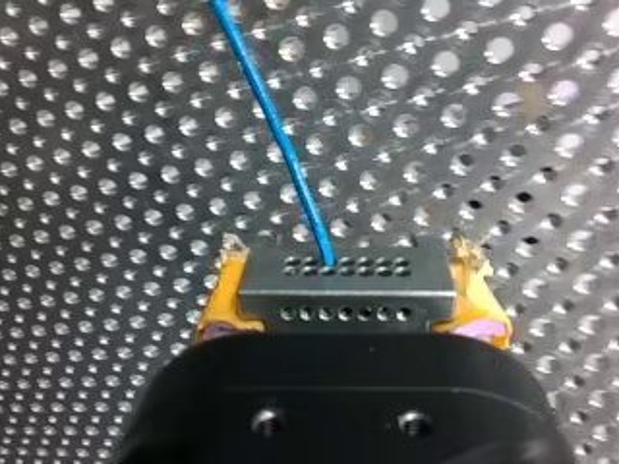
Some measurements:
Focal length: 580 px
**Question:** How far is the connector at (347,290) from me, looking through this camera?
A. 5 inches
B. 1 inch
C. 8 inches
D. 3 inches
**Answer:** A

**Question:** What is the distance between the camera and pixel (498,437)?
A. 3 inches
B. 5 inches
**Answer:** A

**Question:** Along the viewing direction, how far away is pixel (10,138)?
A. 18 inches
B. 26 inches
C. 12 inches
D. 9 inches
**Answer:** C

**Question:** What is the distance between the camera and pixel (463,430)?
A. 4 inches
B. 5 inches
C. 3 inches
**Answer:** C

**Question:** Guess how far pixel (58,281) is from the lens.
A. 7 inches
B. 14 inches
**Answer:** B

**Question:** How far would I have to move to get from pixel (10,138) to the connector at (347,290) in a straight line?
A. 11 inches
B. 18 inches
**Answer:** A

